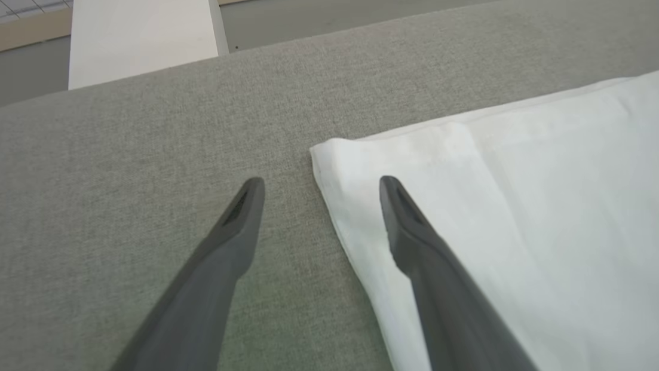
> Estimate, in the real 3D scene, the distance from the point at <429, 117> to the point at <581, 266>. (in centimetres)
Roughly 8.5 centimetres.
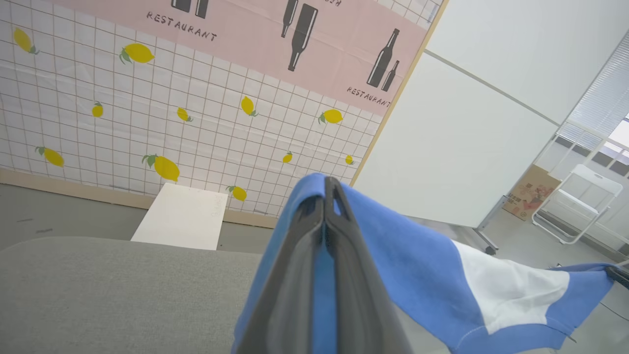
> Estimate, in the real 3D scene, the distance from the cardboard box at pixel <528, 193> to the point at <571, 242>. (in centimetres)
Roughly 66.4 centimetres.
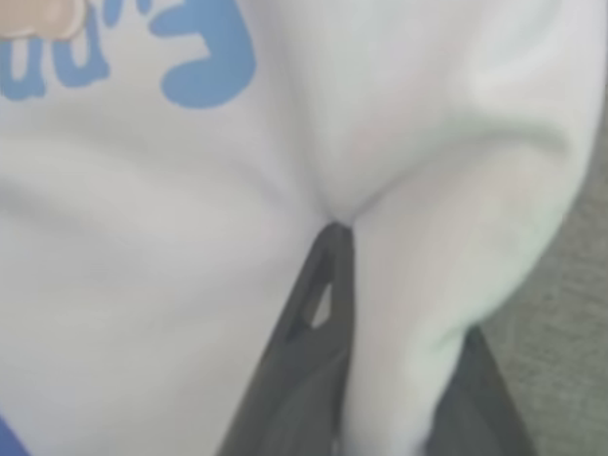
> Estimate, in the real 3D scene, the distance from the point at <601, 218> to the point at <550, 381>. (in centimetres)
Roughly 3.1 centimetres.
